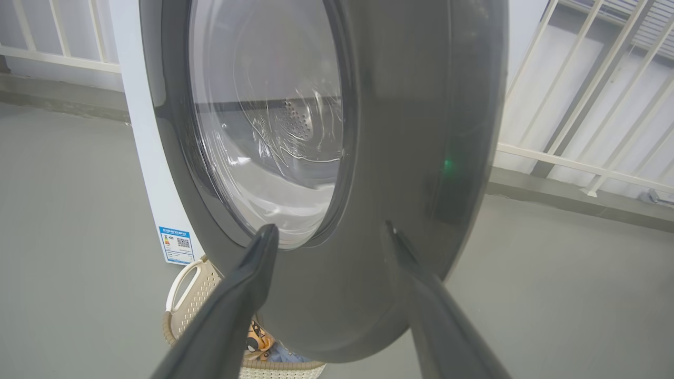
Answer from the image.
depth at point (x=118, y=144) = 1039 mm
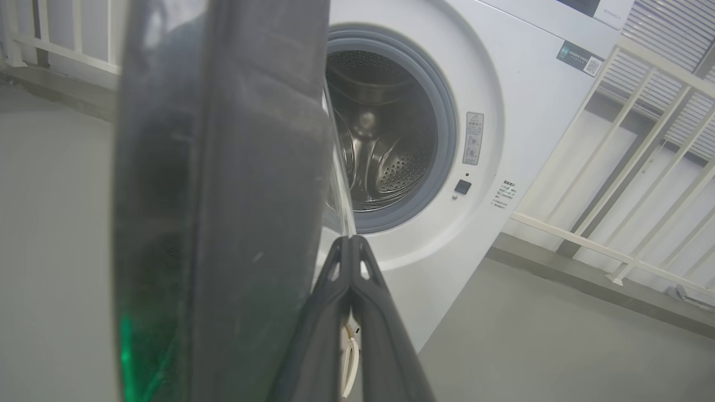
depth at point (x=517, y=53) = 374 mm
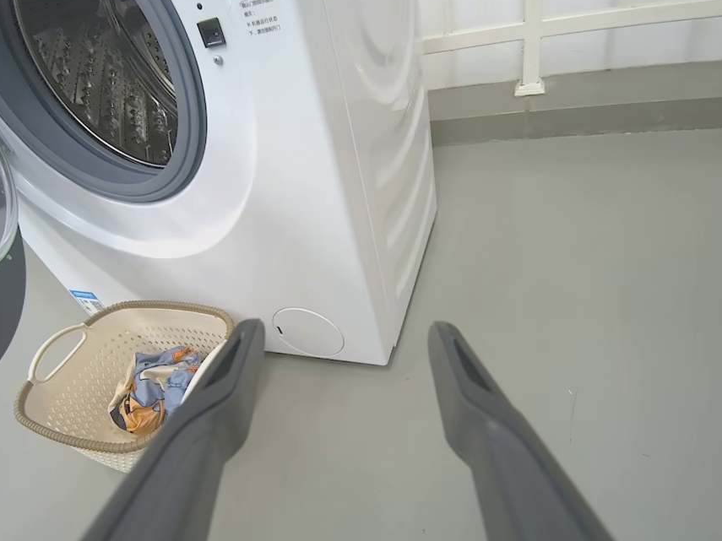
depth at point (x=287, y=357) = 665 mm
